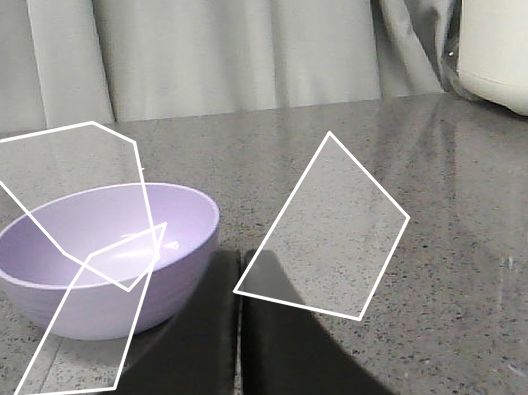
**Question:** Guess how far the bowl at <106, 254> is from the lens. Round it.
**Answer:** about 15 inches

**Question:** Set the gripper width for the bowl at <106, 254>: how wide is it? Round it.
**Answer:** about 5 inches

